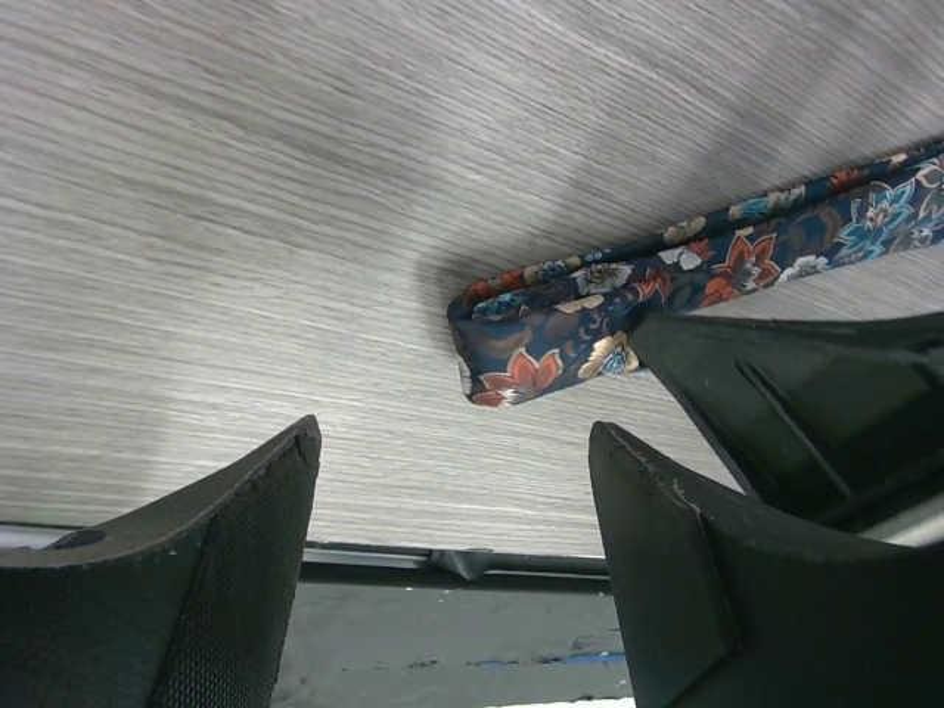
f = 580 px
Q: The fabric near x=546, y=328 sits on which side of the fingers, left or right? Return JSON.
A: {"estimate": "right"}
